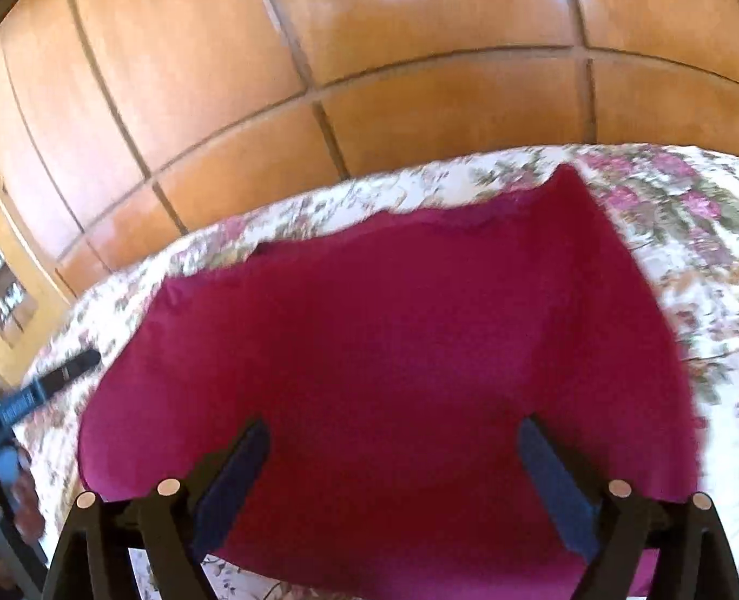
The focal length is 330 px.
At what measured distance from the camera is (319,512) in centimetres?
12.0

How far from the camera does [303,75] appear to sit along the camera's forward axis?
40.1cm

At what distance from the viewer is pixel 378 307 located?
18.6 centimetres

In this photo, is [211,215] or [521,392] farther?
[211,215]

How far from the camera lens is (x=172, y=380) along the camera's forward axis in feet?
0.705

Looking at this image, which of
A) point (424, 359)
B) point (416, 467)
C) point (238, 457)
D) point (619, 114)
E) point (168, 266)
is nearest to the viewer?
point (238, 457)

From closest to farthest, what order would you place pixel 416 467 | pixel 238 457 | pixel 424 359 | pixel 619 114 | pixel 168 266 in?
1. pixel 238 457
2. pixel 416 467
3. pixel 424 359
4. pixel 619 114
5. pixel 168 266

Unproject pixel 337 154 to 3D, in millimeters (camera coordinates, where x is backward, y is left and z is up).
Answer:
(-488, 52, 229)

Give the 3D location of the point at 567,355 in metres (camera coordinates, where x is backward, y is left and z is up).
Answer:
(-0.125, -0.086, -0.023)

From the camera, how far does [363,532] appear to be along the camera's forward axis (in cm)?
10.8

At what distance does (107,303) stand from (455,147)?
681 millimetres

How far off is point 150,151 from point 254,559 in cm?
68.8

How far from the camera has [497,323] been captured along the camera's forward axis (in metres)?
0.153

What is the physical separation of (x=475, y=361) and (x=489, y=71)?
417 mm

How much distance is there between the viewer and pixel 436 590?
0.084 m

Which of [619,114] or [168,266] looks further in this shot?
[168,266]

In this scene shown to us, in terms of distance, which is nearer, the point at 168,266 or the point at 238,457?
the point at 238,457

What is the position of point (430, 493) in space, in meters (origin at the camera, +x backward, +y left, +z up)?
(-0.112, -0.023, -0.075)

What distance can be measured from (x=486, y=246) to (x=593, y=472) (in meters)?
0.146

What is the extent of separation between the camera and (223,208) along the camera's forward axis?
0.589 metres

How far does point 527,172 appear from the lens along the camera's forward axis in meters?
0.308

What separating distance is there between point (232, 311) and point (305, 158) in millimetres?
350

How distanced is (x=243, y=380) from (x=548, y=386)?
0.170m
